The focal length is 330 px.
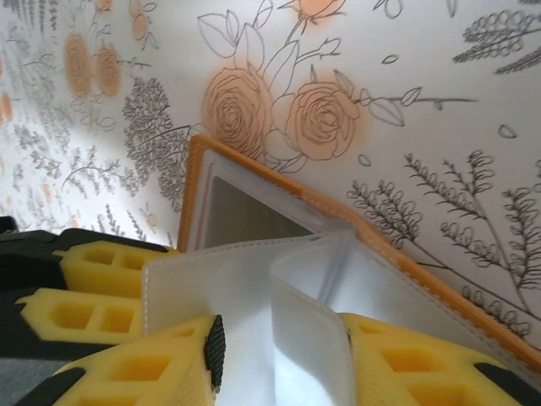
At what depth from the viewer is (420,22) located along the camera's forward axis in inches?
3.41

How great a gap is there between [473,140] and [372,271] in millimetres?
47

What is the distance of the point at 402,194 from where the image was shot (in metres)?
0.10

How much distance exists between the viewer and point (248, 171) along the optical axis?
131 millimetres

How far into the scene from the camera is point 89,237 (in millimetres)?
125

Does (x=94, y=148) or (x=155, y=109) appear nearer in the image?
(x=155, y=109)

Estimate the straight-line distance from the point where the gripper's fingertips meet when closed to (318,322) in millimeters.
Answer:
13

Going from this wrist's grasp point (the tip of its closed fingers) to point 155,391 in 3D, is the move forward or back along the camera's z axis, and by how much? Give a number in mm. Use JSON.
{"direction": "back", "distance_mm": 38}

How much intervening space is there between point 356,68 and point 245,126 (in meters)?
0.05

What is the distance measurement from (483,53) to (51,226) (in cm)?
36.1

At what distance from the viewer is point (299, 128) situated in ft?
0.39

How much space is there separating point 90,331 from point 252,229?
0.06 metres

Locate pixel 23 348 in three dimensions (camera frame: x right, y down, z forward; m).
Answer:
(-0.057, 0.034, 0.075)

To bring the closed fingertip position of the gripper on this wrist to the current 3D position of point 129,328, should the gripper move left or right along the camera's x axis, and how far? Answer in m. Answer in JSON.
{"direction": "left", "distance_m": 0.042}

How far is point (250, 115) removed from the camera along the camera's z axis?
130mm

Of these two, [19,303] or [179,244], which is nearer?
[19,303]

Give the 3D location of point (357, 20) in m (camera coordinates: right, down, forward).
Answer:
(0.025, -0.054, 0.097)

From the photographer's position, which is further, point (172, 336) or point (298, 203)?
point (298, 203)

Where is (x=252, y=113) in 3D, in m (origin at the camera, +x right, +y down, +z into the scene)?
(-0.008, -0.035, 0.129)

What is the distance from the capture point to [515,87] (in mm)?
77

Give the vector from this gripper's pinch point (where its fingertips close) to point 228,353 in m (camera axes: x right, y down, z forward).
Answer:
(-0.015, 0.011, 0.009)

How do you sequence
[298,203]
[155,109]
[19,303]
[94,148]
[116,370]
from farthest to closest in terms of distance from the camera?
[94,148] > [155,109] > [298,203] > [19,303] > [116,370]

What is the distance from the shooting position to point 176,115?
160 mm

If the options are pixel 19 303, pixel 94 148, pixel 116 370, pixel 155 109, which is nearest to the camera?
pixel 116 370

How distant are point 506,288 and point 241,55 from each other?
0.12 metres

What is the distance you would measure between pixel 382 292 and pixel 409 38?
0.241 ft

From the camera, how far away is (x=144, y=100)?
6.85 inches
